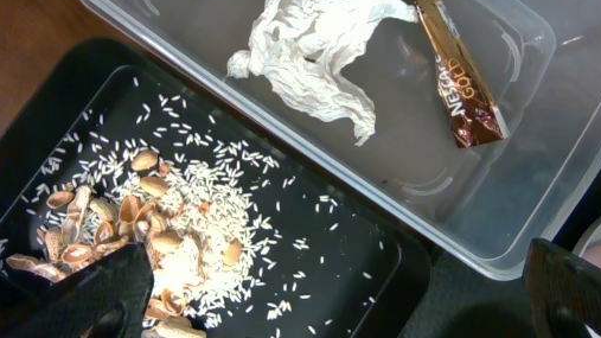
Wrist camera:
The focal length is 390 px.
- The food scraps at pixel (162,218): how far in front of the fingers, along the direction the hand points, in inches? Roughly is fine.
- Roughly 5 inches ahead of the tips.
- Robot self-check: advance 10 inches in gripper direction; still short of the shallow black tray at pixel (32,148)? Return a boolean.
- False
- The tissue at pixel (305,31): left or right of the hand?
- I'm going with left.
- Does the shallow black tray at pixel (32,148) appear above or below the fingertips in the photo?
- In the photo, the shallow black tray at pixel (32,148) is above the fingertips.
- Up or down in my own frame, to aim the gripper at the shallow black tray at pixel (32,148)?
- To aim directly at the shallow black tray at pixel (32,148), the end effector must shift, in its own frame, down.
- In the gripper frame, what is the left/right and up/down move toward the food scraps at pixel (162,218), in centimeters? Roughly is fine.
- To line the gripper up with the food scraps at pixel (162,218) in its own frame, it should move 12 centimeters to the left and 10 centimeters down.
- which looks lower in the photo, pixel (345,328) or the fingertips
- Pixel (345,328) is lower in the photo.
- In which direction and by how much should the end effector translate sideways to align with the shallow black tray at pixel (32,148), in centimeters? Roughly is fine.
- About 21 centimeters to the left.
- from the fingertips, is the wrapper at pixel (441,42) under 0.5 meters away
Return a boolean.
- True
